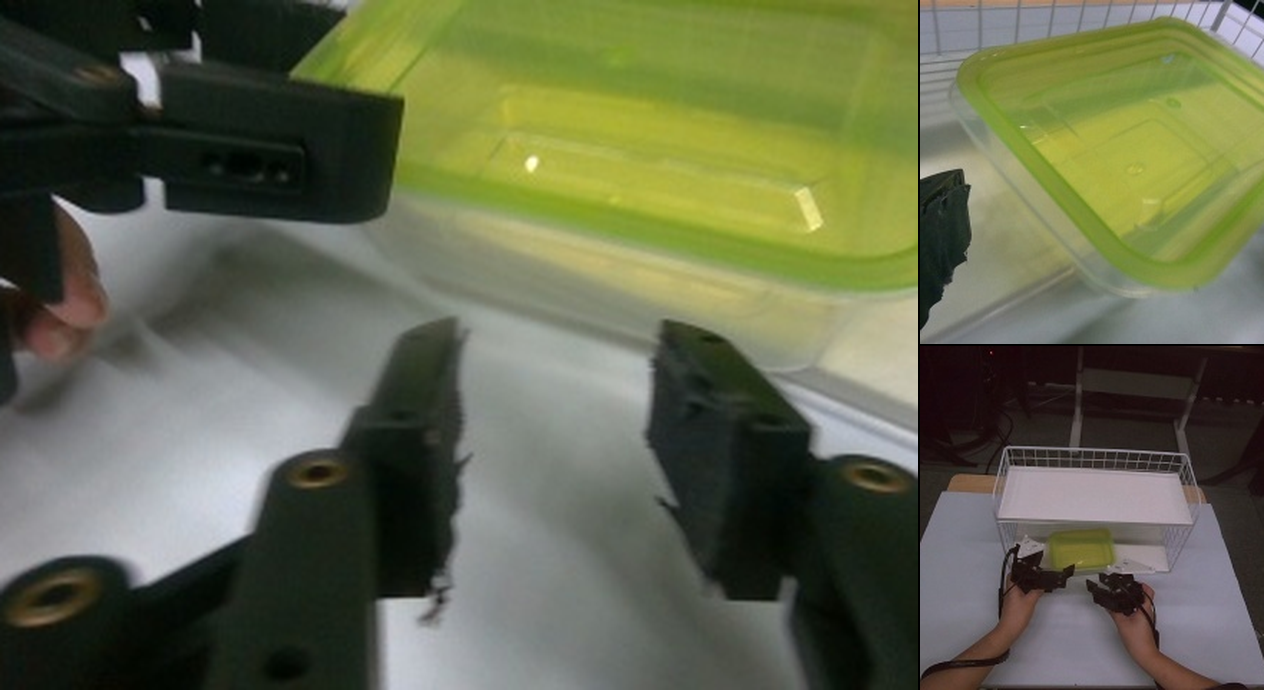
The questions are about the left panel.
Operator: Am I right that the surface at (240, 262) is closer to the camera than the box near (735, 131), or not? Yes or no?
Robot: No.
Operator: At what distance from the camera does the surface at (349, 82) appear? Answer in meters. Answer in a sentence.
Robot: From the viewpoint of this photo, the surface at (349, 82) is 0.177 meters away.
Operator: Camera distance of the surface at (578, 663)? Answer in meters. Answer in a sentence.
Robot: The distance between the lens and the surface at (578, 663) is 0.130 meters.
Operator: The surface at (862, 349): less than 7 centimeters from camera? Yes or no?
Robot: No.
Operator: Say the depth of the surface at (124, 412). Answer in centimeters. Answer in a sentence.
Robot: Seen from the camera, the surface at (124, 412) lies at a depth of 19.6 centimeters.
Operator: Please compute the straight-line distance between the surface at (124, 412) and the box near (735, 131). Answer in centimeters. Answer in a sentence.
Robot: The surface at (124, 412) and the box near (735, 131) are 21.0 centimeters apart.
